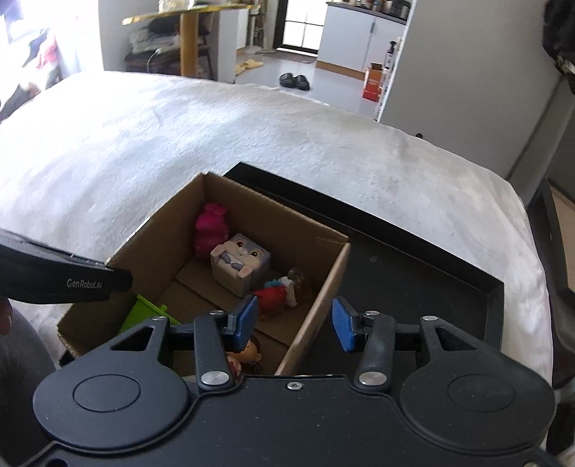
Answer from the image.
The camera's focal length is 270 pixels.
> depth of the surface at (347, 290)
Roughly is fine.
Roughly 28 centimetres from the viewpoint.
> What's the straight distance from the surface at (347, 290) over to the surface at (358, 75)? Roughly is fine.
Around 249 centimetres.
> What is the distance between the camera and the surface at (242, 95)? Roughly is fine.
60 centimetres.
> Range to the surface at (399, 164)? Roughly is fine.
Estimated at 47 centimetres.
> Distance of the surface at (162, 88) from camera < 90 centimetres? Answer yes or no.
Yes
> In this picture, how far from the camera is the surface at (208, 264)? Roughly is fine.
The surface at (208, 264) sits about 26 centimetres away.
